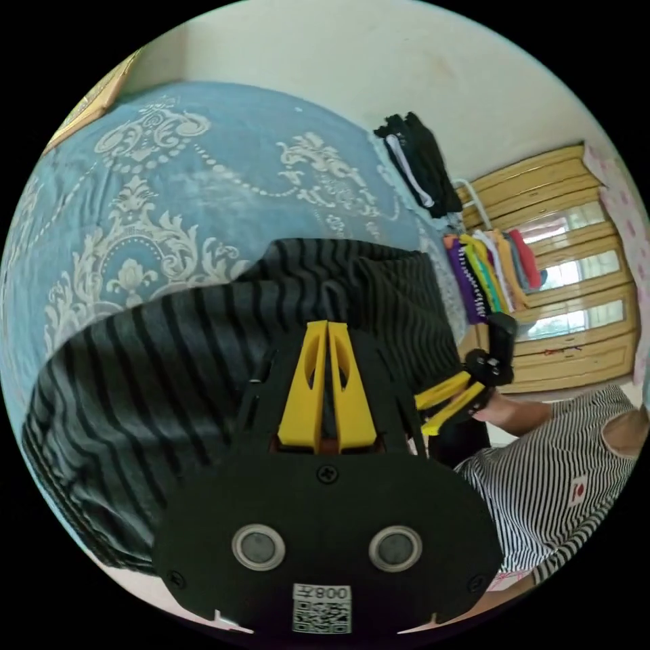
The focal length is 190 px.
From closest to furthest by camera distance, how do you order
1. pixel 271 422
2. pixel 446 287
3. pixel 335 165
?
pixel 271 422 < pixel 335 165 < pixel 446 287

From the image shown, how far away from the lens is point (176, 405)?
0.13 metres

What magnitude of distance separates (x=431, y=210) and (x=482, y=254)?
12.22 inches

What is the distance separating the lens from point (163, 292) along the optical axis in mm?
163

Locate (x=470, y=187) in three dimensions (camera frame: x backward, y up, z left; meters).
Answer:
(-0.977, 1.134, -1.130)

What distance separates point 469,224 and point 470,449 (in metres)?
1.62

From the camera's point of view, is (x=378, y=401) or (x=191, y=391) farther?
(x=191, y=391)

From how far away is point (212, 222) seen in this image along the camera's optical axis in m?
0.20

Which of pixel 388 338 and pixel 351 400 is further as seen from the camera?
pixel 388 338

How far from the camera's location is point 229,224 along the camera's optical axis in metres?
0.22

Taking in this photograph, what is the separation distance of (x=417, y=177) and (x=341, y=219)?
47.1 cm

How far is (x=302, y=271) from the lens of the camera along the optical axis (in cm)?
23.7

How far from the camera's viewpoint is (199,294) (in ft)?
0.48

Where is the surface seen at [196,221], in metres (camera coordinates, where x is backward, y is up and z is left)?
(-0.189, 0.143, 0.174)

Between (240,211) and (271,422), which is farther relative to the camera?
(240,211)

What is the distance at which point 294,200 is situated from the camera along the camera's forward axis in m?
0.29

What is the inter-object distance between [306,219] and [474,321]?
34.52 inches

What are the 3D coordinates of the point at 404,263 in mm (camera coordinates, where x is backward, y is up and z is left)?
(-361, 138, -158)

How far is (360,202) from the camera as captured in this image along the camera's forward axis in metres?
0.41

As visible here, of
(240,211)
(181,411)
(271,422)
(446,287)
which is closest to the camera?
(271,422)

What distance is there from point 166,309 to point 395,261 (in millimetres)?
362

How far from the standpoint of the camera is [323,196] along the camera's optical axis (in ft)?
1.10

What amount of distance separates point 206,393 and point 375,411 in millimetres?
154
